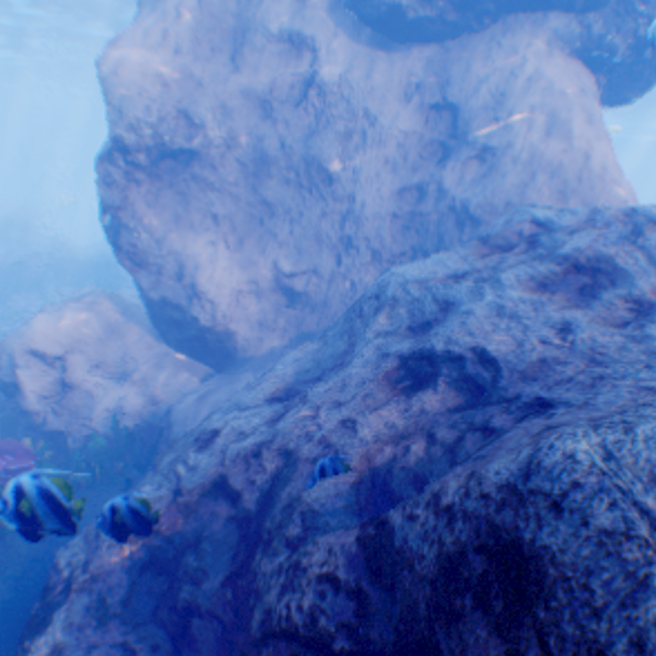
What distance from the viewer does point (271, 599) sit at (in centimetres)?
487

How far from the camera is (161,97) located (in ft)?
39.7

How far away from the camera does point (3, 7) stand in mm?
34756

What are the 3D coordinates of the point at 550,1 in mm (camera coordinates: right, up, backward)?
(3835, 5515, -12578)

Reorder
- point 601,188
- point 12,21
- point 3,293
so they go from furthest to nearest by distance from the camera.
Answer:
1. point 12,21
2. point 3,293
3. point 601,188

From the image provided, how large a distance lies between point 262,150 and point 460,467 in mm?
9187

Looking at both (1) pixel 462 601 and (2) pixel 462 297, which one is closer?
(1) pixel 462 601

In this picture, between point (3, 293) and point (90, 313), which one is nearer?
point (90, 313)

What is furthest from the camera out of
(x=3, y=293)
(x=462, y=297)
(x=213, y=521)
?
(x=3, y=293)

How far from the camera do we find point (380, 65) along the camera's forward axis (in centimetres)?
1295

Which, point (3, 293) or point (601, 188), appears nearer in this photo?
point (601, 188)

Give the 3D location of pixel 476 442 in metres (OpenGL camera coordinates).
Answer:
(1.19, -0.93, -5.54)

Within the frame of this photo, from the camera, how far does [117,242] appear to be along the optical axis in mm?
12117

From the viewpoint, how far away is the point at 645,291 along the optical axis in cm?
655

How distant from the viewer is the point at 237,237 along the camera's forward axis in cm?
1256

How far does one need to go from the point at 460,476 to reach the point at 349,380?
329 centimetres

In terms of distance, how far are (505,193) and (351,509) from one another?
7189 millimetres

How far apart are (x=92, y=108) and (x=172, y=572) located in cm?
7353

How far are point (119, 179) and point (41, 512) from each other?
7.06 metres

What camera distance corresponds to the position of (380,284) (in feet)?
29.5

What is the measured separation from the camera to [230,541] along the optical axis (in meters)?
6.48

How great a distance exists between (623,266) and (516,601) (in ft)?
15.0

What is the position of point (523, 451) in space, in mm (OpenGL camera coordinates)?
(1073, -687, -3799)
